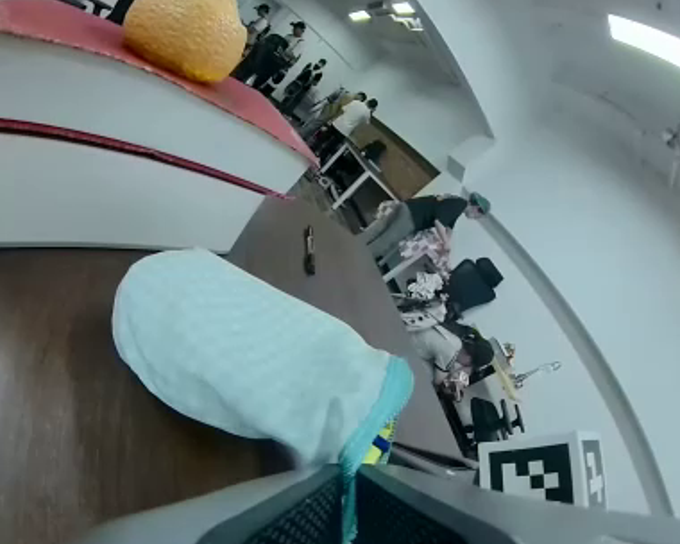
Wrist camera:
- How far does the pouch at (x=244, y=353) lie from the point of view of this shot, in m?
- 0.127m.
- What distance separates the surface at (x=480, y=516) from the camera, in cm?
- 4.6cm.
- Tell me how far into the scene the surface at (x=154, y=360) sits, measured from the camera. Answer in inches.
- 5.2in.
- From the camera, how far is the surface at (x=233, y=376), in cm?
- 12.1cm.
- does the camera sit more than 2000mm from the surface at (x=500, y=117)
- Yep.
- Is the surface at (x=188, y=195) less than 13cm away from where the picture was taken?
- Nope.
